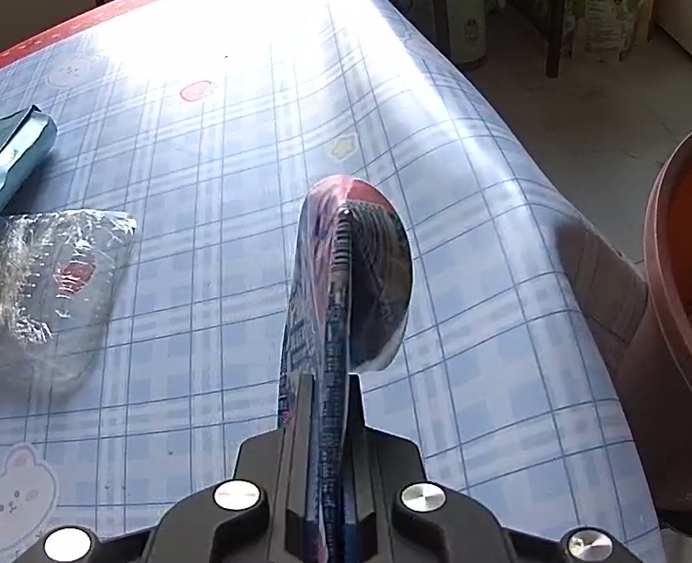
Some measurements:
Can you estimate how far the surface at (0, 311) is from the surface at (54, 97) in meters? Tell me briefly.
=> ~0.248m
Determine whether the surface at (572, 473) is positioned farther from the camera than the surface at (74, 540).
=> yes
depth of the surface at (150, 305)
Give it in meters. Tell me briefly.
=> Maybe 0.275m.
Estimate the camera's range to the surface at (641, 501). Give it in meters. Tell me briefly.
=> Somewhere near 0.153m.
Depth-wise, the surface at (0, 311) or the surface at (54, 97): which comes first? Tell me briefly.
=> That's the surface at (0, 311).
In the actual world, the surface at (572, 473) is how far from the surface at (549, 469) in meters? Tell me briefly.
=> Just about 0.008m.
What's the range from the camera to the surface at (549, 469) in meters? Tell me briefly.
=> Depth: 0.162m.
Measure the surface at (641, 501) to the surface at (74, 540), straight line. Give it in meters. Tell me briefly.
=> It comes to 0.167m.
